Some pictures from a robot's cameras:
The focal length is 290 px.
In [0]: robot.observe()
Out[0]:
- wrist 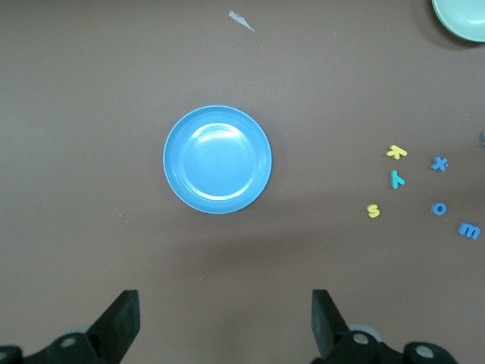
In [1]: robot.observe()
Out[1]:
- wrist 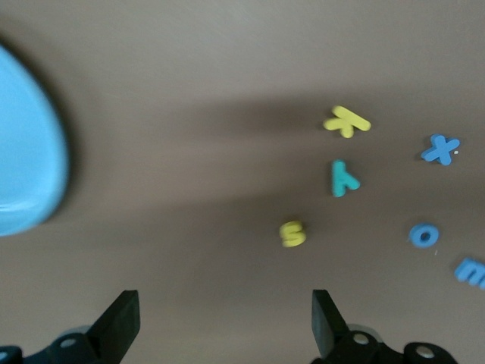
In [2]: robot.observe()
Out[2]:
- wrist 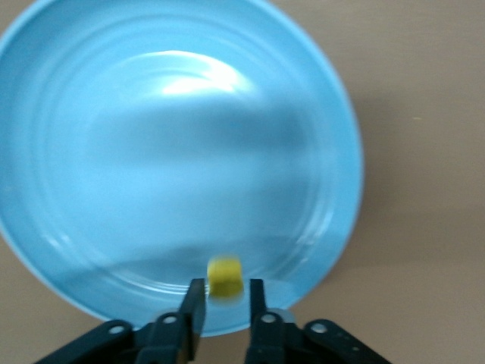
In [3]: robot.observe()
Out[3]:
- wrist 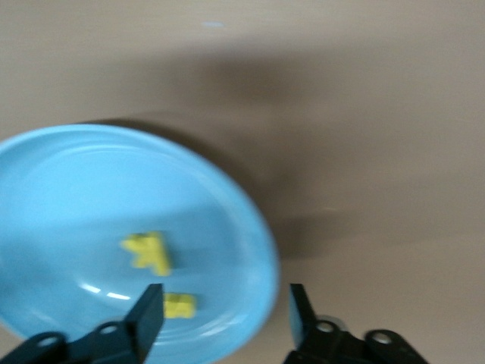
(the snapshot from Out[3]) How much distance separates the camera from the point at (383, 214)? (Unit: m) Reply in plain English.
The point at (383, 214) is at a depth of 0.192 meters.
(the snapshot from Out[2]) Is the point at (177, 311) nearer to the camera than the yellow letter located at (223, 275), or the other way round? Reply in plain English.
The yellow letter located at (223, 275) and the point at (177, 311) differ in depth, and the closer of them is the point at (177, 311).
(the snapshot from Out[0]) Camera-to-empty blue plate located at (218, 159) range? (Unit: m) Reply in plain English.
Measured from the camera, the empty blue plate located at (218, 159) is 0.549 meters away.
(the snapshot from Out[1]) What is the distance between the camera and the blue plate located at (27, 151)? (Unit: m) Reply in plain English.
The range from the camera to the blue plate located at (27, 151) is 0.266 meters.
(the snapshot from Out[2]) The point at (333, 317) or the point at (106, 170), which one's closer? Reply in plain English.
Comparing the point at (106, 170) with the point at (333, 317), the nearer to the camera is the point at (106, 170).
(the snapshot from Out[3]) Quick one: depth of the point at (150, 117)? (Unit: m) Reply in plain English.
The distance between the lens and the point at (150, 117) is 0.166 meters.
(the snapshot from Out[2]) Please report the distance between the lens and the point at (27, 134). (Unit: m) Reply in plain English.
The z-distance from the camera to the point at (27, 134) is 0.155 meters.
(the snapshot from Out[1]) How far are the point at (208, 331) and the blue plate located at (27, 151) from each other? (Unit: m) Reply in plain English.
The vector from the point at (208, 331) to the blue plate located at (27, 151) has a length of 0.274 meters.
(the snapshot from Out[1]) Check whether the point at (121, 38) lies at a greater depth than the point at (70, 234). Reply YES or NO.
NO.
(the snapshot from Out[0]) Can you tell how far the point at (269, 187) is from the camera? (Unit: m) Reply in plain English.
The depth of the point at (269, 187) is 0.564 meters.
